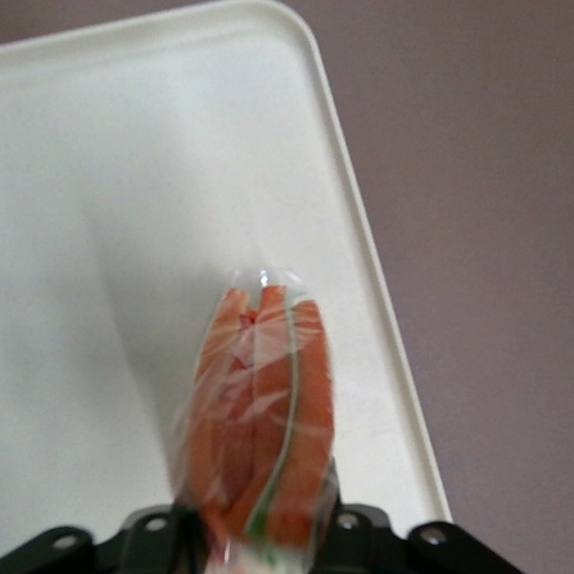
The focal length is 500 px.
Input: Estimate how far from the lens the tray at (37,257) is.
Output: 24.3 centimeters
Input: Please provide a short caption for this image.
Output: Gripper with a wrapped orange item above a tray
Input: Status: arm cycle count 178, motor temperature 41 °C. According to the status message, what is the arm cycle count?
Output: 178 cycles
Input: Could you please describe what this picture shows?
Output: A black gripper holds an orange item in clear plastic wrapping over a white tray with a raised rim, which rests on a brownish-purple surface.
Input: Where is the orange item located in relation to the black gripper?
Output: The orange item is between the jaws of the black gripper.
Input: In order to align with the tray at (37,257), should the arm translate left or right?
Output: left
Input: What is the full left/right, up/down, forward/back move of the jaws toward the point at (263,411)?
Output: 0.0 centimeters left, 2.7 centimeters up, 1.5 centimeters back
